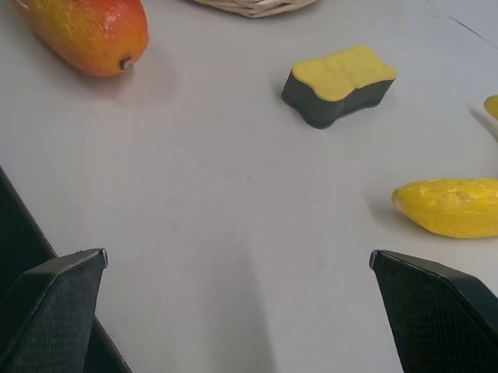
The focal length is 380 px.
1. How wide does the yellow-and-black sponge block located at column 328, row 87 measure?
3.8 cm.
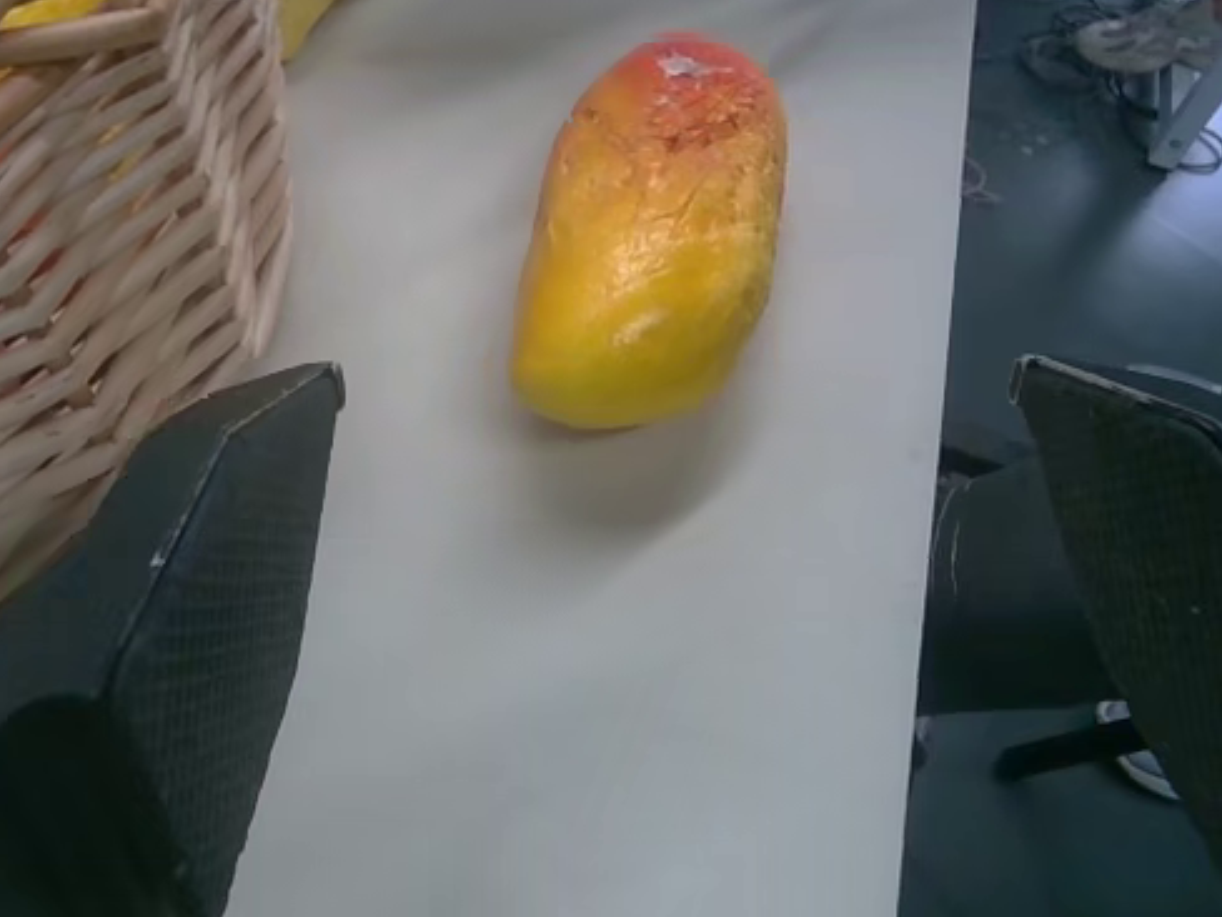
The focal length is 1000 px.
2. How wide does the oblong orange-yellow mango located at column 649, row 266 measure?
4.7 cm.
